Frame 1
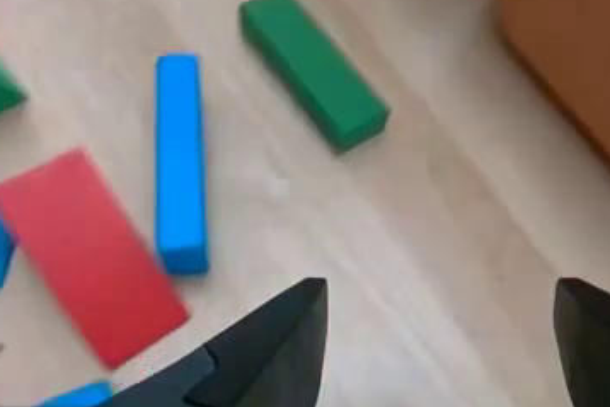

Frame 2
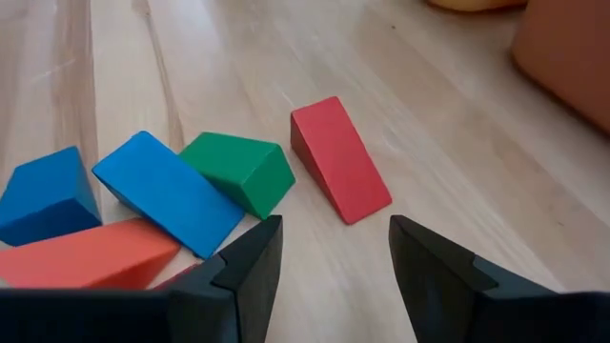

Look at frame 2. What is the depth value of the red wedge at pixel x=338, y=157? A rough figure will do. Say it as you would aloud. sixteen centimetres
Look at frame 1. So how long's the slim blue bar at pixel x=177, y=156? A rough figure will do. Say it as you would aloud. eight centimetres
